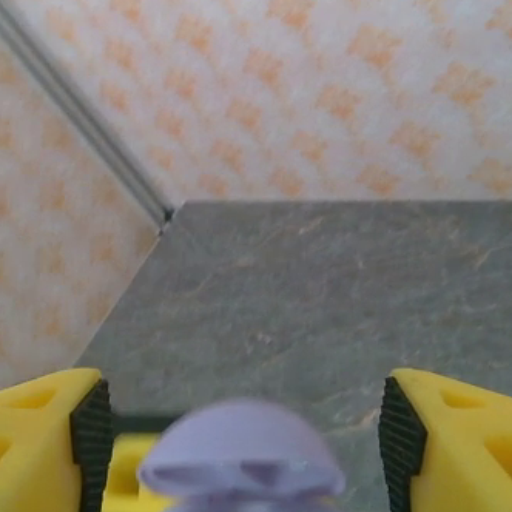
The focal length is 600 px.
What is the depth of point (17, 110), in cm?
87.1
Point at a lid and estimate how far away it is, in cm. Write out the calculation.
Position in the image: (241, 455)
Edge pixels: (151, 448), (329, 448)
Size in the image = 329 - 151 = 178 px
Real size ~ 4.0 cm
Depth = focal length * real size / size in the image = 600 * 4.0 / 178 = 13.5 cm
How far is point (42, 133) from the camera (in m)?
0.900
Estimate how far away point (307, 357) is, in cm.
64.6
